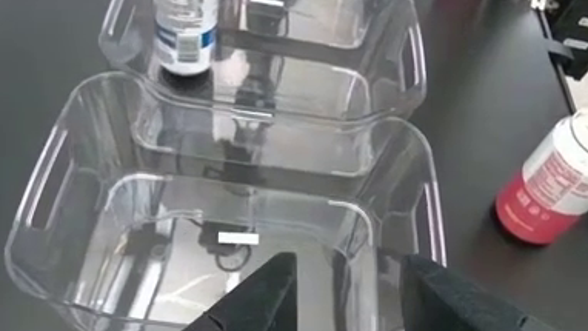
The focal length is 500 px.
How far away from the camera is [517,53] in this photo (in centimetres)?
61.3

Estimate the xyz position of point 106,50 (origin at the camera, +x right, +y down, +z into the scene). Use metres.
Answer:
(-0.134, -0.082, 0.365)

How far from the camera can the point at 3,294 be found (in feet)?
1.146

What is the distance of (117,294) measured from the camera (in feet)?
1.184

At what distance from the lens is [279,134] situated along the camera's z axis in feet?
1.370

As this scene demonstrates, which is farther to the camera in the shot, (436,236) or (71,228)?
(71,228)

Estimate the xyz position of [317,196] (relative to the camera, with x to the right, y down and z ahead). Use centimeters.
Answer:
(2.1, 2.7, 43.8)

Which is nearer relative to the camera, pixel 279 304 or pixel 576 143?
pixel 279 304

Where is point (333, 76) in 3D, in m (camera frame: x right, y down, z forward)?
(0.042, -0.094, 0.532)

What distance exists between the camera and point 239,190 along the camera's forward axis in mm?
429

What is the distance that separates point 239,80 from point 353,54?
0.136m

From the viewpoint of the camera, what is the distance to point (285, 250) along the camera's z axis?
0.403 m

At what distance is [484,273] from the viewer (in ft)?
1.377

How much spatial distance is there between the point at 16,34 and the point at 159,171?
0.216 meters

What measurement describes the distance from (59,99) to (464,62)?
434mm

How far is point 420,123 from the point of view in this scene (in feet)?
1.681

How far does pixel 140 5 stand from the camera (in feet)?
1.395

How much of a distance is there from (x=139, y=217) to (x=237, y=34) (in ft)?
0.792

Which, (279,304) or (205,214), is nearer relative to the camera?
(279,304)

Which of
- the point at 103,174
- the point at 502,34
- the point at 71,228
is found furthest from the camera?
the point at 502,34

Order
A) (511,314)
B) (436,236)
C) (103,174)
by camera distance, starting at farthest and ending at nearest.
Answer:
(103,174)
(436,236)
(511,314)

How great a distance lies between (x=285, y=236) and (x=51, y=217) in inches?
6.96

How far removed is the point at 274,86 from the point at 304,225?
6.29 inches
